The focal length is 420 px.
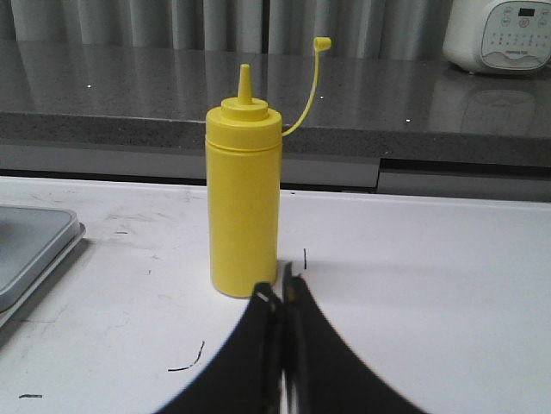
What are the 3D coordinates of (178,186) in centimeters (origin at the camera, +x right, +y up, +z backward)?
(-13.2, 1.4, -59.4)

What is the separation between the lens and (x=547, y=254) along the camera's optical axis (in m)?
0.475

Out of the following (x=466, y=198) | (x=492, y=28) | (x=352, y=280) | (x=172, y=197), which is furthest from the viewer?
(x=492, y=28)

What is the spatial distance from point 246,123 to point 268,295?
228mm

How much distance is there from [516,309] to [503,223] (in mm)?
170

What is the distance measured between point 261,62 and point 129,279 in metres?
0.721

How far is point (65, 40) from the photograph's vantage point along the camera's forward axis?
116.7cm

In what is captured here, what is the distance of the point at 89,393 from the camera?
296mm

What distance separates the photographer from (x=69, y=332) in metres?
0.345

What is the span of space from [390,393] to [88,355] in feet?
1.043

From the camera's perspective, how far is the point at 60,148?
23.18 inches

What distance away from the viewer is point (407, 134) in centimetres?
54.9

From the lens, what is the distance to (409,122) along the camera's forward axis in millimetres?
585

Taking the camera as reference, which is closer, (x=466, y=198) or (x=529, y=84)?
(x=466, y=198)

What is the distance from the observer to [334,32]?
1115mm

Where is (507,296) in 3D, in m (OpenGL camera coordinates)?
(0.223, -0.094, -0.407)

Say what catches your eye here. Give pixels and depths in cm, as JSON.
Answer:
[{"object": "white rice cooker", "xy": [505, 33], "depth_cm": 85.3}, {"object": "seasoning bottle", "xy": [245, 198], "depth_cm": 33.4}]

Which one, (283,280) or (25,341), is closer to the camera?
(25,341)
